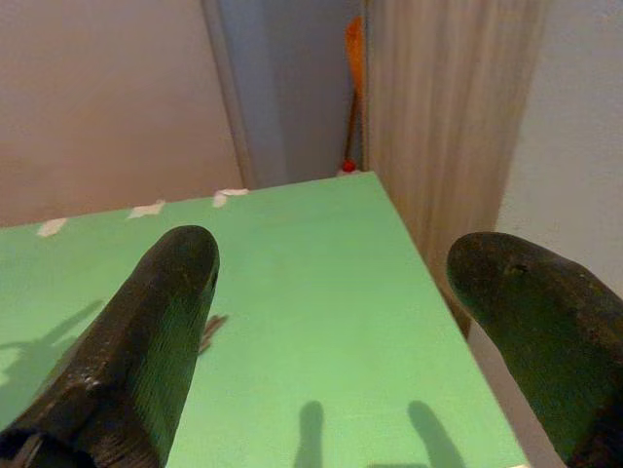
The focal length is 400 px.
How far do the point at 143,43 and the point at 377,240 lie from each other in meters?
0.686

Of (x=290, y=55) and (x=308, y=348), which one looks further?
(x=290, y=55)

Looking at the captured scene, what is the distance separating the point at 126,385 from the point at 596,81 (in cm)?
24.2

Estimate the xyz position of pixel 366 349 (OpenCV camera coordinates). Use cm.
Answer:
(4.4, 9.9, 32.6)

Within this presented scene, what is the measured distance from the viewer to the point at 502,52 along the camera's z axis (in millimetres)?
423

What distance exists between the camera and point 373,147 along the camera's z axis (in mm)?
799

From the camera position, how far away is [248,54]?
0.872 metres

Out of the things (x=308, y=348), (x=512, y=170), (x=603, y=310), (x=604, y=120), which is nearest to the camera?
(x=603, y=310)

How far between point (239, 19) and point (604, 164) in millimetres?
819

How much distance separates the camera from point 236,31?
2.774ft

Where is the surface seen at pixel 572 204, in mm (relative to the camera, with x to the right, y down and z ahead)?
(150, -15, 225)

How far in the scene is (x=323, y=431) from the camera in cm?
27.6

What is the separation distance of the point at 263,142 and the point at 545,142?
81.5cm

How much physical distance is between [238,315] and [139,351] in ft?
1.065

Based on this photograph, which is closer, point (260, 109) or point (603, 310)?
point (603, 310)

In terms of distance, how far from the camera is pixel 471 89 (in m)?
0.486

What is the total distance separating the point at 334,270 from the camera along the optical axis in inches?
16.18

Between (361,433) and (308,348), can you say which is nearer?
(361,433)

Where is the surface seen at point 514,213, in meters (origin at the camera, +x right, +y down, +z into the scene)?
(0.138, -0.012, 0.269)

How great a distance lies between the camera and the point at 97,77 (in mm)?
809

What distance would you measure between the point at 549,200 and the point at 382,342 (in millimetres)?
168

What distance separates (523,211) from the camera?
26.2cm

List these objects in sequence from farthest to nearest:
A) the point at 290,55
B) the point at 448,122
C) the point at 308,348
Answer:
the point at 290,55, the point at 448,122, the point at 308,348
